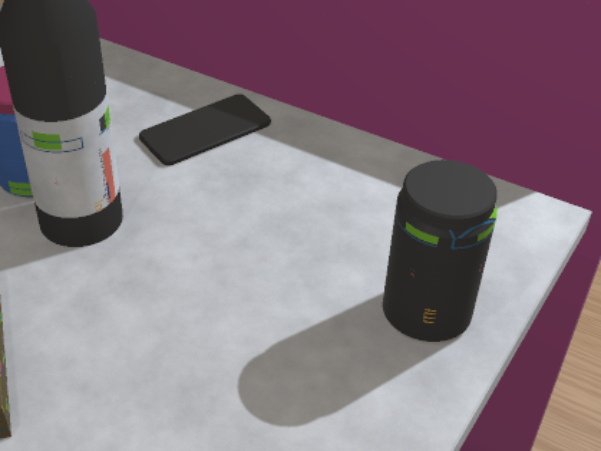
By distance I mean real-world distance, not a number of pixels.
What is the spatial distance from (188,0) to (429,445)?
754mm

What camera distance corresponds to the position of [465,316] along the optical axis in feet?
2.616

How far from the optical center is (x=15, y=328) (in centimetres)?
80.2

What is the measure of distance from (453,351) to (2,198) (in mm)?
493

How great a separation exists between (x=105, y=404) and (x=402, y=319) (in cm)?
26.9

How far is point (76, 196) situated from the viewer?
841 millimetres

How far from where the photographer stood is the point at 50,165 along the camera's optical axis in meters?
0.814

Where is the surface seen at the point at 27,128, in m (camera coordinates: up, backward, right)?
(0.089, -0.793, -0.248)

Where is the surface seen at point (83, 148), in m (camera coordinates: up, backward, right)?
(0.071, -0.810, -0.200)

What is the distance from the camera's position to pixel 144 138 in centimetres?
100.8

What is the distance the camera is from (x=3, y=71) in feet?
2.937

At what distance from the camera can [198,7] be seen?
48.81 inches

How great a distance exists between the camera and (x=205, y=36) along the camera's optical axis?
4.149 ft

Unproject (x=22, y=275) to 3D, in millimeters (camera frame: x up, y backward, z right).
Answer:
(-49, -853, -273)

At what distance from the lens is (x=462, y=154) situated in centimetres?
115.6
